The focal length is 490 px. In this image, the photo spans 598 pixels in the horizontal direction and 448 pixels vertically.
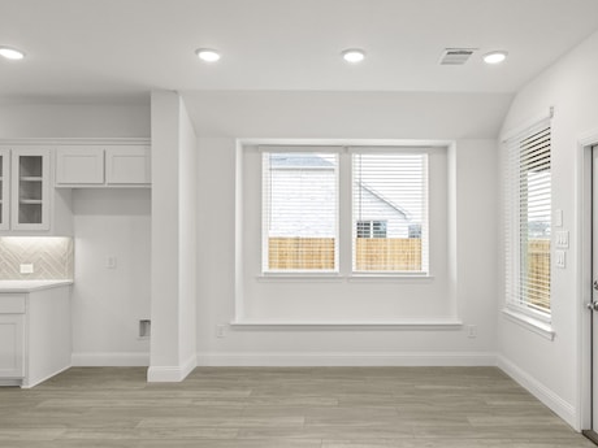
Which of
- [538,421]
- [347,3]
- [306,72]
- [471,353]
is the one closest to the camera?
[347,3]

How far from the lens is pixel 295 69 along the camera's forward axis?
3983 millimetres

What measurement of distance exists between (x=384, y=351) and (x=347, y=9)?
342cm

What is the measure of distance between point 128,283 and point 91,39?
8.48 ft

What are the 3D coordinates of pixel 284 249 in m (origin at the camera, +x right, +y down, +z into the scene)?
(-0.16, 0.29, 5.43)

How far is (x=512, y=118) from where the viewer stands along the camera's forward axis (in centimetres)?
448

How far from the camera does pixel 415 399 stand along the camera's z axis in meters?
3.97

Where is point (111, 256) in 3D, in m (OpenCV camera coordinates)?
(-1.93, 0.34, 5.26)

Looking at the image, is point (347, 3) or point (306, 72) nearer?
point (347, 3)

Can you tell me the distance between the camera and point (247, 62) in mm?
3877

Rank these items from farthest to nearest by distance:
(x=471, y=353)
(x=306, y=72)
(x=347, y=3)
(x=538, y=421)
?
(x=471, y=353), (x=306, y=72), (x=538, y=421), (x=347, y=3)

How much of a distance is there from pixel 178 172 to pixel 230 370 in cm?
202

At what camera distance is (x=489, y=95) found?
446 cm

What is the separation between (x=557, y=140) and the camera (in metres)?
3.60

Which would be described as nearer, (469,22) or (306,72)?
(469,22)

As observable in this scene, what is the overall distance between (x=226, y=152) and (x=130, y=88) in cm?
107

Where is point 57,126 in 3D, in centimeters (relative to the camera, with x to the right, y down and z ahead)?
(-244, -99, 525)

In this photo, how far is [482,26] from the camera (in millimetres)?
3075

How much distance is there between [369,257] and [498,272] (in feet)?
4.49

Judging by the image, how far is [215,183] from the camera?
5155 mm

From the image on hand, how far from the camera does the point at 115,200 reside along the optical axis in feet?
17.2

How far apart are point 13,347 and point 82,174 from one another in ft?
5.50

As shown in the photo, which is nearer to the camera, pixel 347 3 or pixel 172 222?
pixel 347 3
